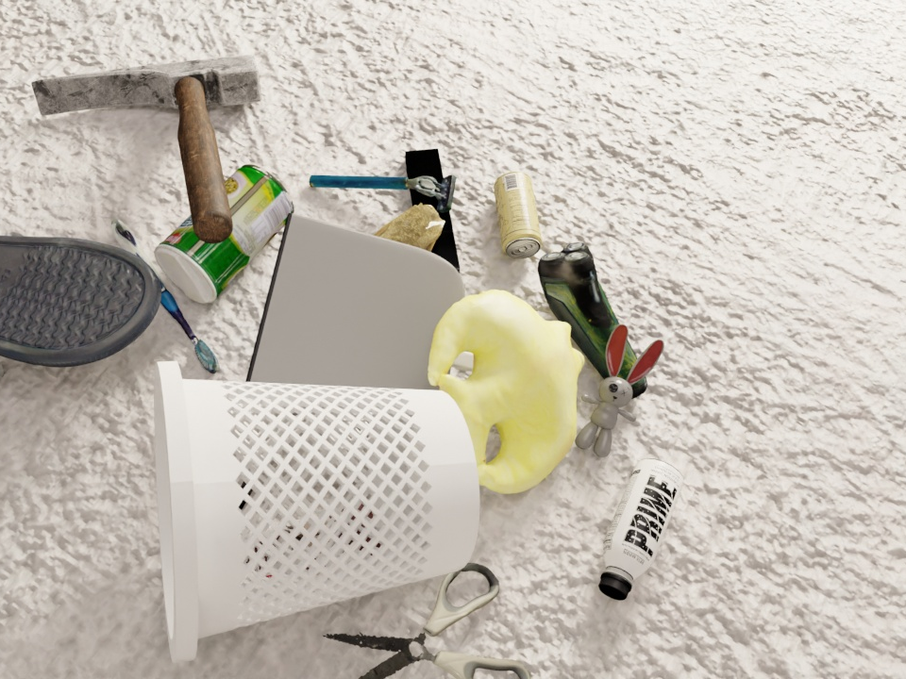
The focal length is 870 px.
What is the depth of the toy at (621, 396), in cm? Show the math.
Edges: (627, 327), (578, 447)
Actual size ≈ 11.1 cm
Apparent size = √((627 - 578)² + (447 - 327)²) = 130 px
Distance from the camera = focal length · actual size / apparent size = 870 · 11.1 / 130 = 74.3 cm
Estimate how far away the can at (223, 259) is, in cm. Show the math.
Edges: (279, 180), (174, 284)
Actual size ≈ 13.3 cm
Apparent size = √((279 - 174)² + (284 - 180)²) = 148 px
Distance from the camera = focal length · actual size / apparent size = 870 · 13.3 / 148 = 78.2 cm
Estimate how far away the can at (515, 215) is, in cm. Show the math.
Edges: (511, 172), (523, 258)
Actual size ≈ 8.4 cm
Apparent size = √((523 - 511)² + (258 - 172)²) = 87 px
Distance from the camera = focal length · actual size / apparent size = 870 · 8.4 / 87 = 84.0 cm
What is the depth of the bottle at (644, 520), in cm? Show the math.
Edges: (661, 461), (611, 598)
Actual size ≈ 11.7 cm
Apparent size = √((661 - 611)² + (598 - 461)²) = 146 px
Distance from the camera = focal length · actual size / apparent size = 870 · 11.7 / 146 = 69.7 cm
